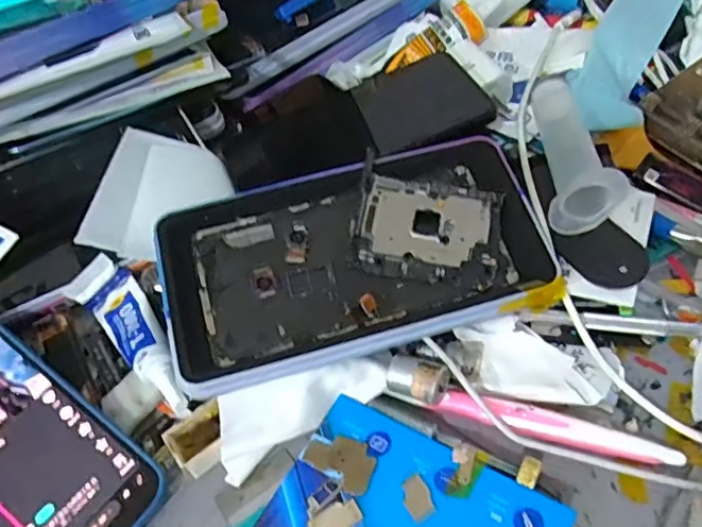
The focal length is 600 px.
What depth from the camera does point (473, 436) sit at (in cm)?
28.1

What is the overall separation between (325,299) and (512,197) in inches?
4.36

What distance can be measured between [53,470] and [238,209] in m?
0.149

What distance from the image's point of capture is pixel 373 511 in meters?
0.250

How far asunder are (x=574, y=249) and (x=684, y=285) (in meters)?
0.066

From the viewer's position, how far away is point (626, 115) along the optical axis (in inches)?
14.24

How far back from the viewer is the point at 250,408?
0.280 m

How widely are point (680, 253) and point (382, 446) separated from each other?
19.9 centimetres

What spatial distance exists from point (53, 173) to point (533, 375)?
0.302 m

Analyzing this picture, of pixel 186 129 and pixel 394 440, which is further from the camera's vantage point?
pixel 186 129

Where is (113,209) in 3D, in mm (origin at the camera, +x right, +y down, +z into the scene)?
(-132, -30, 334)

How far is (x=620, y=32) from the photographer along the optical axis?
0.394m

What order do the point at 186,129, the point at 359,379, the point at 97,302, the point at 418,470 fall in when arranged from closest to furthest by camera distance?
the point at 418,470
the point at 359,379
the point at 97,302
the point at 186,129

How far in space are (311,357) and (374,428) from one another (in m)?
0.044

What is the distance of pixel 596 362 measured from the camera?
11.45 inches

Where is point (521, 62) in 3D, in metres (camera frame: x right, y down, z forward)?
(0.118, -0.138, 0.409)

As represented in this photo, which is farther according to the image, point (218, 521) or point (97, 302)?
point (97, 302)

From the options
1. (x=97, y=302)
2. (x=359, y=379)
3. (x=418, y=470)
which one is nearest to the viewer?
(x=418, y=470)

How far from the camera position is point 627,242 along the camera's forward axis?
313mm

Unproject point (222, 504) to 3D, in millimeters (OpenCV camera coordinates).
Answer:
(-59, 110, 274)

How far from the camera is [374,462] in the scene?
263 mm

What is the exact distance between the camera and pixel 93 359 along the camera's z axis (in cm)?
31.5

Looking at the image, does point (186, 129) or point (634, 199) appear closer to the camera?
point (634, 199)
